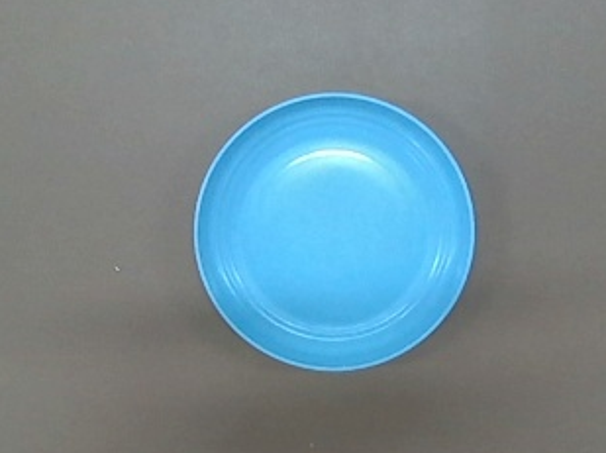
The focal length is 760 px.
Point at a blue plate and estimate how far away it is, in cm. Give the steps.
Pixel: (336, 204)
Endpoints: (197, 231), (473, 231)
Apparent size = 473 − 197 = 276 px
True size ≈ 19.6 cm
Depth = focal length × true size / apparent size = 760 × 19.6 / 276 = 54.0 cm
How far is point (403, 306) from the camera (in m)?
0.560
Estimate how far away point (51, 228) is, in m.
0.567
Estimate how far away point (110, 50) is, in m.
0.535
